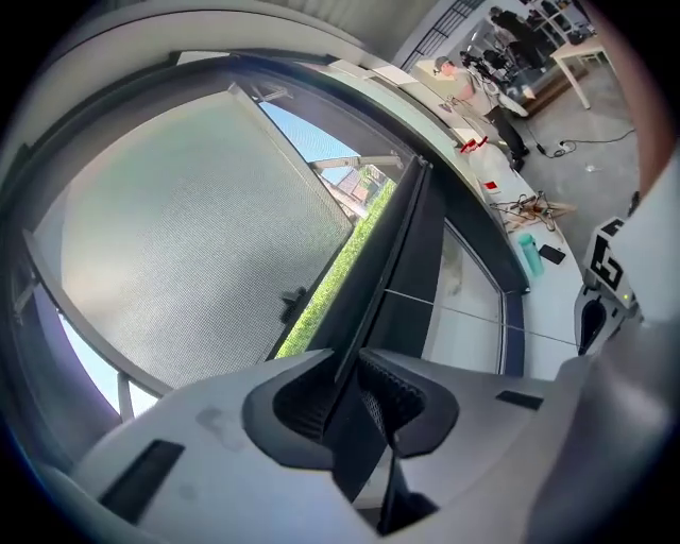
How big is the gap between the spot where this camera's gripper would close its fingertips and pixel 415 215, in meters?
0.200

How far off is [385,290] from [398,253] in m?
0.052

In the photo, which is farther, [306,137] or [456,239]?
[456,239]

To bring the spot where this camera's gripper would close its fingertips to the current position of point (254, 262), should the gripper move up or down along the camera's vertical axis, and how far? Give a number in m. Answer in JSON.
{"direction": "up", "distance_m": 0.077}

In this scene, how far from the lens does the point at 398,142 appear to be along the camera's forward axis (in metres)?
0.333

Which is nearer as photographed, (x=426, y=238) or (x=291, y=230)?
(x=426, y=238)

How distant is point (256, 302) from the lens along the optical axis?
403 mm

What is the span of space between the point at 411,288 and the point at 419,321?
0.039 metres

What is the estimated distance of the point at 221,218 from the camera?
1.165ft

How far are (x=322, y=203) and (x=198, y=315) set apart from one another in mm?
532

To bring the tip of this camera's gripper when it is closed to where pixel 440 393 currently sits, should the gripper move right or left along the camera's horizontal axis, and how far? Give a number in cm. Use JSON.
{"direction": "right", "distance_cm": 2.9}

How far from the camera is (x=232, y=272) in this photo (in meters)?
0.369

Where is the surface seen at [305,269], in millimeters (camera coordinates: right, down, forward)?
(-123, -7, 515)

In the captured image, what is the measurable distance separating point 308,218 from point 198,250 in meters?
0.353

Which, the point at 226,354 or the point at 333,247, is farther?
the point at 333,247

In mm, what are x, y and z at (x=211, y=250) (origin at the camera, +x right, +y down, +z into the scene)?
(-330, -53, 337)

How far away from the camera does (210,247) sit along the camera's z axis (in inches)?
13.21

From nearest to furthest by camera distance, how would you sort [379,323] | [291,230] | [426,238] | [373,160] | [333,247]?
[379,323] → [426,238] → [373,160] → [291,230] → [333,247]

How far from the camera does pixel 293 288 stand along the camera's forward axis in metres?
0.480

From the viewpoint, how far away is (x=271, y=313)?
42.5cm

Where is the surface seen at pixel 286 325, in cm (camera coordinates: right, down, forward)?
(-16.5, 15.8, 44.0)

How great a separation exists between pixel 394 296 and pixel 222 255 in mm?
418

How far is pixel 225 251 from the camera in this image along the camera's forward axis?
362 mm

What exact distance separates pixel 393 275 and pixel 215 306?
1.358 feet

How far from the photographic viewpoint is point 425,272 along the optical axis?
0.655 feet

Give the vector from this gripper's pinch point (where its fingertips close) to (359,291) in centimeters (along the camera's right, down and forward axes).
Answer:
(0.6, -3.6, 2.8)

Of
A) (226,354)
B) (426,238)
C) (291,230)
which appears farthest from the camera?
(291,230)
